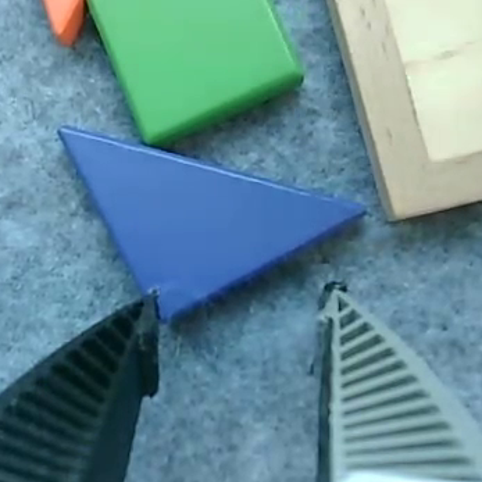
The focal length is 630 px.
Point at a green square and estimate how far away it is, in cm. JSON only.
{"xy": [200, 49], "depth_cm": 12.6}
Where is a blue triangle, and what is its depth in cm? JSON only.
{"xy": [197, 227], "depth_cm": 12.3}
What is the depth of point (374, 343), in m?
0.104
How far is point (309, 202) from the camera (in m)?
0.122
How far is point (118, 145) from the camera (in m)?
0.126
